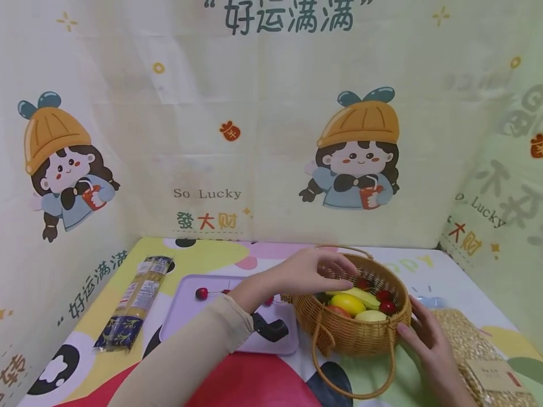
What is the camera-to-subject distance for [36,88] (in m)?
0.518

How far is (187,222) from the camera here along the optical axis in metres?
0.836

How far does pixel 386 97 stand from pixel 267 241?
1.813 ft

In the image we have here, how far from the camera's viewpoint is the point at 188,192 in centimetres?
79.6

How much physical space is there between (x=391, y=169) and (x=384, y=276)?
0.333 m

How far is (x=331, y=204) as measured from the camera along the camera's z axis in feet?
2.705

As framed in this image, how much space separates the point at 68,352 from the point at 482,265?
1.029 meters

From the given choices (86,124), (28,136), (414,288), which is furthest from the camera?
(414,288)

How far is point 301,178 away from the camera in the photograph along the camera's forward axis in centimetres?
79.0

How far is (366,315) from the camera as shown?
57.8cm

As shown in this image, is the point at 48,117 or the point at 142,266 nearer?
the point at 48,117

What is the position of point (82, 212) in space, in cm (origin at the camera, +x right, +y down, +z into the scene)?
(-53.4, 2.7, 68.5)

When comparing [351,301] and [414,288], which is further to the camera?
[414,288]

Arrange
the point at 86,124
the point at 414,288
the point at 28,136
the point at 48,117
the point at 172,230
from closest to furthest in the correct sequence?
the point at 28,136 → the point at 48,117 → the point at 86,124 → the point at 414,288 → the point at 172,230

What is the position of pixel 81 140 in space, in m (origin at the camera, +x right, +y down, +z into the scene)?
(-0.508, -0.187, 0.647)

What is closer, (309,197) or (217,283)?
(217,283)

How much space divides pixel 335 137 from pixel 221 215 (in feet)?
1.397

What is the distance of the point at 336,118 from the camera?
70.2 cm

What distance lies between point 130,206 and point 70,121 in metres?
0.312

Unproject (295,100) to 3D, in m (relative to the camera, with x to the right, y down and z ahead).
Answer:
(0.059, -0.297, 0.687)

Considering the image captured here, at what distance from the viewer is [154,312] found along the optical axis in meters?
0.607

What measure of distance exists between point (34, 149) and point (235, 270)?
1.885 ft

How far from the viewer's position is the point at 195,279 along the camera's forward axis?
0.692 metres
